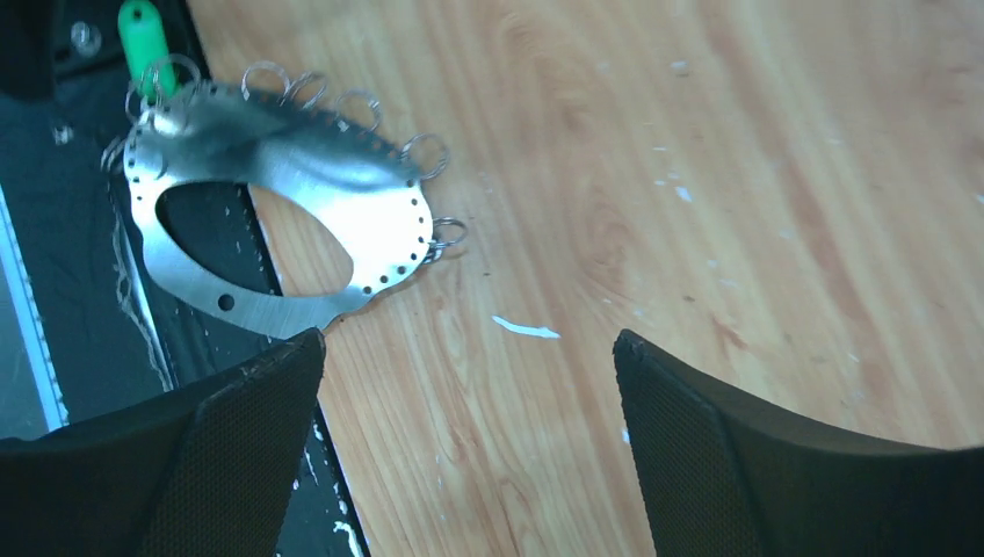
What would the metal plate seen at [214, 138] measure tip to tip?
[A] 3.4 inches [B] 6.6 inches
B
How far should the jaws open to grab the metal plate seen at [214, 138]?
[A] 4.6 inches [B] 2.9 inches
A
